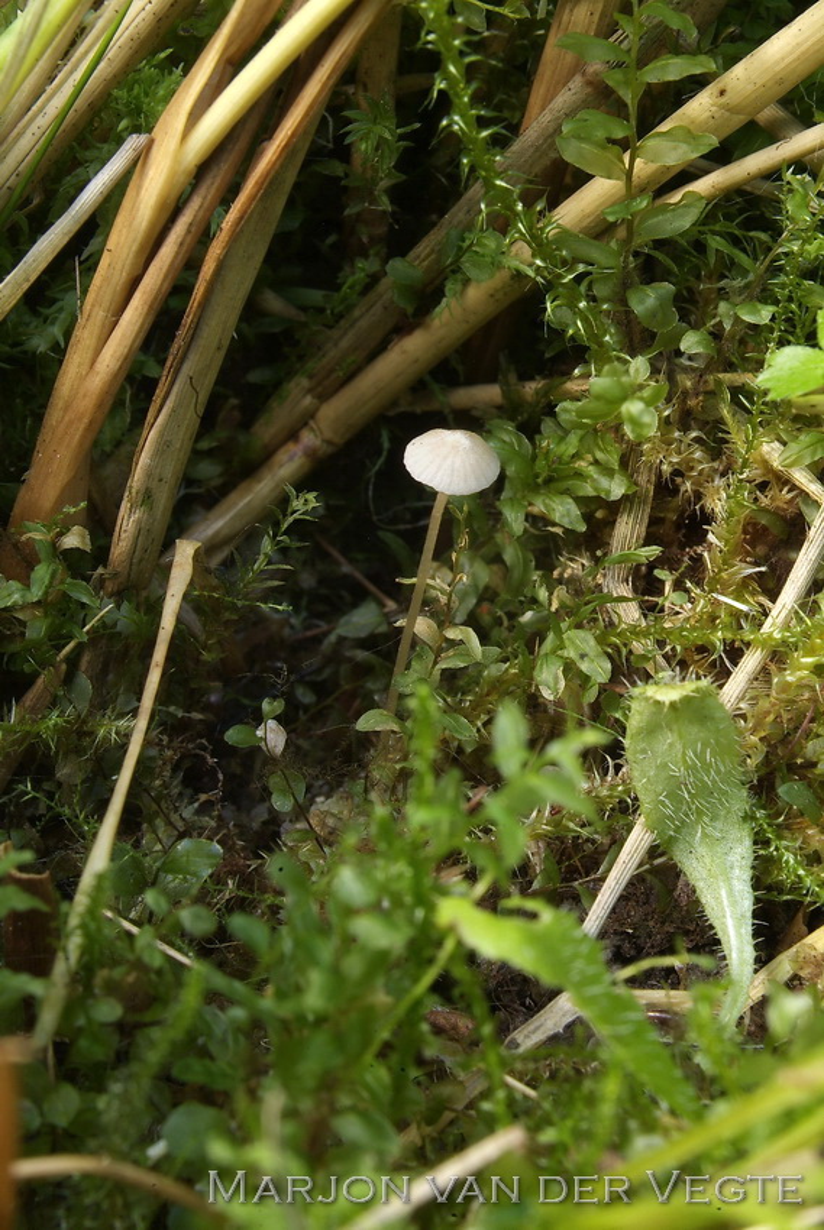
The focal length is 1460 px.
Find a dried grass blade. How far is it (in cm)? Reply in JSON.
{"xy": [116, 803], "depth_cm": 14.3}
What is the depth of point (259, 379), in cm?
19.0
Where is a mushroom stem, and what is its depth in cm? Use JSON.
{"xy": [416, 598], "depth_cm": 17.1}
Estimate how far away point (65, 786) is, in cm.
16.1
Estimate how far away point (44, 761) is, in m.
0.167
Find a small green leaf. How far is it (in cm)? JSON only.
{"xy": [577, 976], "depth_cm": 11.1}
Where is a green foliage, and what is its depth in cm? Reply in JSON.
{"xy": [698, 811], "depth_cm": 15.1}
